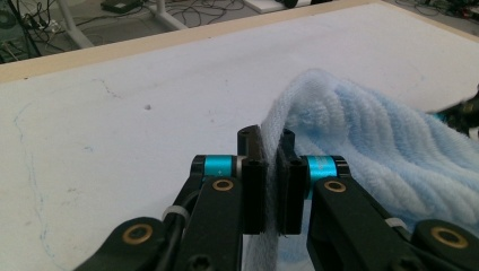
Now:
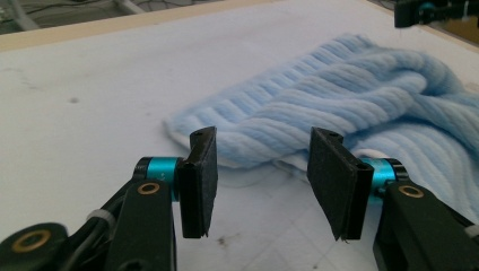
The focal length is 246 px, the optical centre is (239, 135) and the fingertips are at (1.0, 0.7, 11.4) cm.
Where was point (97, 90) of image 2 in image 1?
[166, 99]
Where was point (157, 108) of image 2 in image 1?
[219, 116]
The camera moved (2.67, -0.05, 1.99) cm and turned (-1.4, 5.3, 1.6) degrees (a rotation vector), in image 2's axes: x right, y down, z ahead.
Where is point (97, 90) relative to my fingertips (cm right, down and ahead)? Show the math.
Same point in image 1: (166, 99)
Lens distortion: small
Corrected for the turn = (166, 99) rotated by (1.4, -5.3, -1.6) degrees = (139, 94)
Shift in x = 139 - 97 = 42 px
Pixels from centre = 139 - 239 = -100 px
Depth = (focal length * move right - pixels from centre * move ahead) / shift = (246 * 2.67 - (-100) * 1.99) / 42 = (656.82 - (-199)) / 42 = 855.82 / 42 = 20.4 cm
Right of the camera = (x - centre x) * depth / focal length = (97 - 239) * 20.4 / 246 = -11.8 cm
Down from the camera = (y - centre y) * depth / focal length = (90 - 135) * 20.4 / 246 = -3.7 cm
From the fingertips = (right, down, depth) - fingertips = (-11.8, -3.7, 20.4) - (1.0, 0.7, 11.4) = (-12.8, -4.4, 9.0) cm
Between the fingers? no
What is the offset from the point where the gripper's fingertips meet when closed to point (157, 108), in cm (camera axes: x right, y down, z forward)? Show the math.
Same point in image 1: (219, 116)
Lens distortion: small
Corrected for the turn = (219, 116) rotated by (1.4, -5.3, -1.6) degrees = (195, 111)
Shift in x = 195 - 157 = 38 px
Pixels from centre = 195 - 239 = -44 px
Depth = (focal length * move right - pixels from centre * move ahead) / shift = (246 * 2.67 - (-44) * 1.99) / 38 = (656.82 - (-87.56)) / 38 = 744.38 / 38 = 19.6 cm
Right of the camera = (x - centre x) * depth / focal length = (157 - 239) * 19.6 / 246 = -6.5 cm
Down from the camera = (y - centre y) * depth / focal length = (108 - 135) * 19.6 / 246 = -2.2 cm
From the fingertips = (right, down, depth) - fingertips = (-6.5, -2.2, 19.6) - (1.0, 0.7, 11.4) = (-7.5, -2.9, 8.2) cm
Between the fingers? no
